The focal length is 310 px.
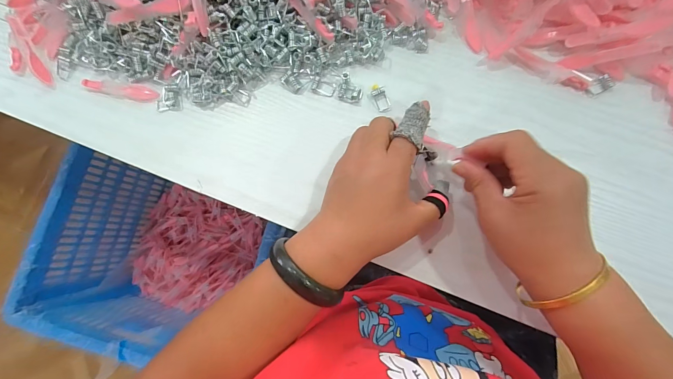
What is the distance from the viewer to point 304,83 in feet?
1.04

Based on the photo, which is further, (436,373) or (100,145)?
(100,145)

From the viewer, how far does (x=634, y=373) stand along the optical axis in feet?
0.67

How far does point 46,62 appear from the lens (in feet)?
1.09

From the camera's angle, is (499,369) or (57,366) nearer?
(499,369)

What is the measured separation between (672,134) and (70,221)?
1015 mm

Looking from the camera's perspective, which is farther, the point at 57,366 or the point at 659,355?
the point at 57,366

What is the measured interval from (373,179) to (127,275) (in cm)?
95.1

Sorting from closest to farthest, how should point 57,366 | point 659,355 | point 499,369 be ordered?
point 659,355, point 499,369, point 57,366

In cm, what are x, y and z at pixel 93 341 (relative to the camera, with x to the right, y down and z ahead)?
(-47.1, 29.4, 60.7)

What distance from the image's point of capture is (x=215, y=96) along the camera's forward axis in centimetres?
31.5

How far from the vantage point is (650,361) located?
0.655 ft

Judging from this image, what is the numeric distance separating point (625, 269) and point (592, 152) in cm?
11.0

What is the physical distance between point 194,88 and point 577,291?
359 mm

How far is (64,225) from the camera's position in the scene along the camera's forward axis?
0.70 m

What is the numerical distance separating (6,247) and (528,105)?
5.399 ft

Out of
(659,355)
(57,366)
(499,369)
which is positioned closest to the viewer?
(659,355)

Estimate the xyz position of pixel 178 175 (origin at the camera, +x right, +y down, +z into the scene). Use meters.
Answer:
(-0.157, -0.014, 0.310)

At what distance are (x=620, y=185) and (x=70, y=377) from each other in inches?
61.13

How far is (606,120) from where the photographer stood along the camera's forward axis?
294 mm

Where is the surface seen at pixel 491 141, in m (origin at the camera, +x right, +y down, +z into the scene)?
(0.113, -0.035, 0.227)

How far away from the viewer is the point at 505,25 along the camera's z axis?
1.013ft

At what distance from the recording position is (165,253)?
928 mm
